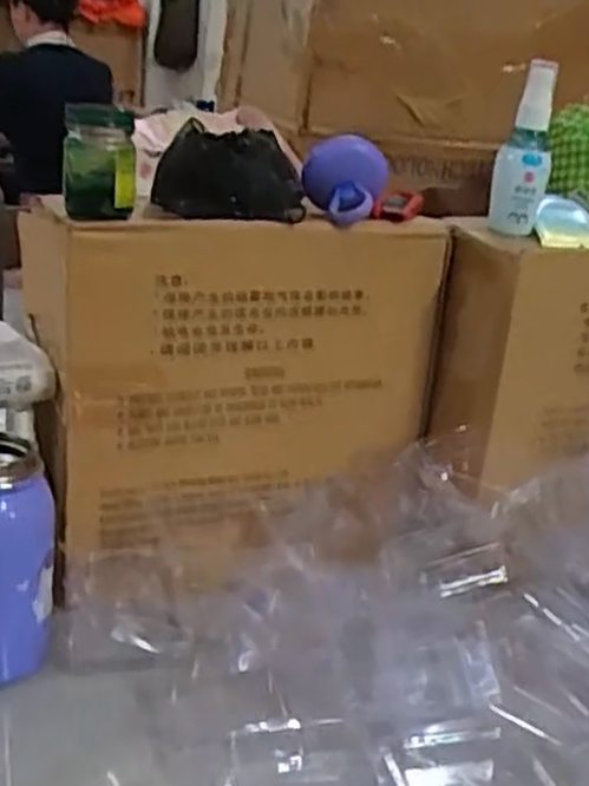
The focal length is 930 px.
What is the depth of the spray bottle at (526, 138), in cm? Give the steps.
Edge pixels: (544, 59), (509, 236)
Actual size ≈ 12.8 cm
Size in the image = √((544 - 509)² + (236 - 59)²) = 180 px
Depth = focal length × actual size / size in the image = 930 × 12.8 / 180 = 66.1 cm
